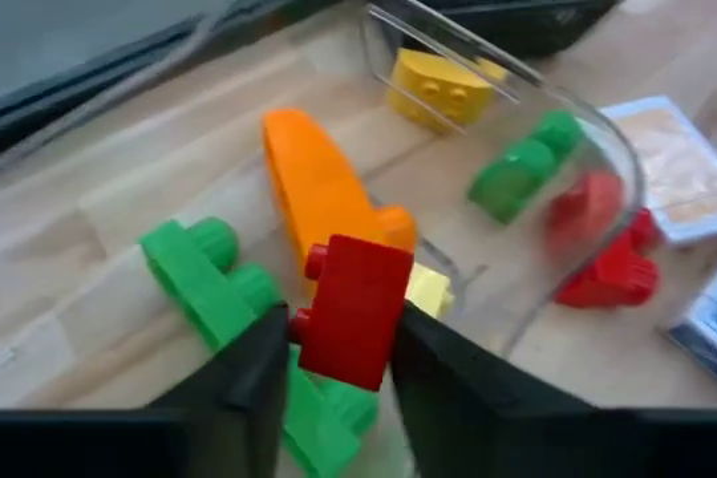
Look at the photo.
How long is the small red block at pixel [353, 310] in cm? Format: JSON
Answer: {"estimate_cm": 3.0}
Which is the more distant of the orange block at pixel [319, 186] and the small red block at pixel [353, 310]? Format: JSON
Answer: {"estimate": "orange block"}
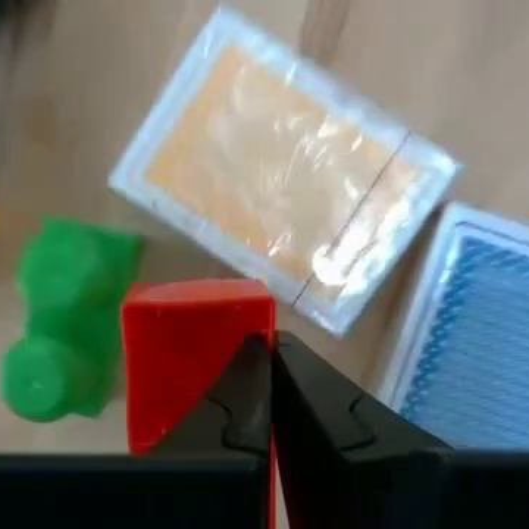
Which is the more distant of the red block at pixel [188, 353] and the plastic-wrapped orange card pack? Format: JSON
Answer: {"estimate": "plastic-wrapped orange card pack"}
